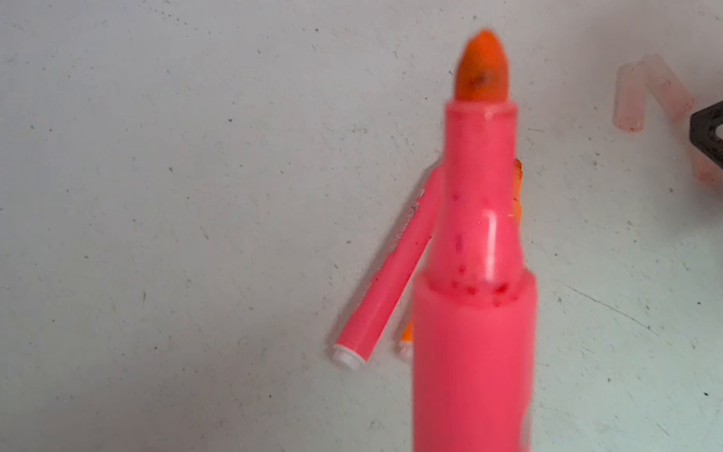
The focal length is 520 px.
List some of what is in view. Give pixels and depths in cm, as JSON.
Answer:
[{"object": "neon pink pen", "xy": [472, 309], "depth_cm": 5.4}]

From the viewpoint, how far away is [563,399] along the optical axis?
226 millimetres

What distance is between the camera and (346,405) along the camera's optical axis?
0.230 meters

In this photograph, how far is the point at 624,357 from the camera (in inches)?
9.09

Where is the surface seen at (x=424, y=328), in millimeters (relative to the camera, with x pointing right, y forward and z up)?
(7, 58, -11)

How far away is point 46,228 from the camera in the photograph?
10.42 inches

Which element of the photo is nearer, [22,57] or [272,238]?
[272,238]

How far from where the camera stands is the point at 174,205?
26.7cm

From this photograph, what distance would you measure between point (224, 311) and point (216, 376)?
2.6 cm

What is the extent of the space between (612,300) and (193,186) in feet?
0.690

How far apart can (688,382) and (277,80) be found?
25.2 cm

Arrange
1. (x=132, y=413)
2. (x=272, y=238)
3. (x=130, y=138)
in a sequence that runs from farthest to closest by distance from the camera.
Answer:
1. (x=130, y=138)
2. (x=272, y=238)
3. (x=132, y=413)

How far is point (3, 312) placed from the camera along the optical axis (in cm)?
25.1

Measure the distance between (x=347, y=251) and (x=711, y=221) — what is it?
0.640 ft

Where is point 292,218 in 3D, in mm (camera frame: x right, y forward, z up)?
(-30, 262, 4)

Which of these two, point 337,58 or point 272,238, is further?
point 337,58

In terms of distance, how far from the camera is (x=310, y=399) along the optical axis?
232 mm

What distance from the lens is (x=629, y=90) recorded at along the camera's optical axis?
28.4 centimetres
